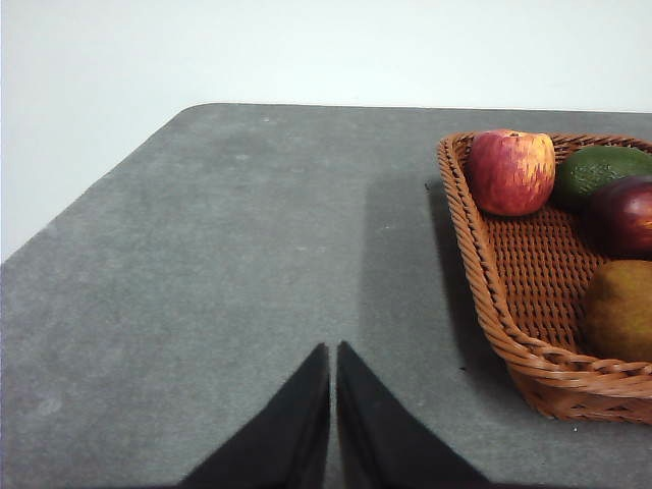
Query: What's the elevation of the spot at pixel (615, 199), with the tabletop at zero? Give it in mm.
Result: around 55 millimeters
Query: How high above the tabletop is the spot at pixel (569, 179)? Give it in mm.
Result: around 44 millimeters
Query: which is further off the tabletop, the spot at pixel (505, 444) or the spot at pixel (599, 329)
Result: the spot at pixel (599, 329)
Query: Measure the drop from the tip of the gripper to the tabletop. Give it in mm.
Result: around 115 millimeters
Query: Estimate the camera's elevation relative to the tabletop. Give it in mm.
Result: around 207 millimeters
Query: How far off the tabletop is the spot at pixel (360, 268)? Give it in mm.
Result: around 0 millimeters
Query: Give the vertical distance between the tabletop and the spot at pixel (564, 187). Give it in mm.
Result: around 37 millimeters
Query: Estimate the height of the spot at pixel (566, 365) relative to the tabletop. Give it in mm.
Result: around 58 millimeters
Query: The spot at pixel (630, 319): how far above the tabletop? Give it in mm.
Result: around 49 millimeters
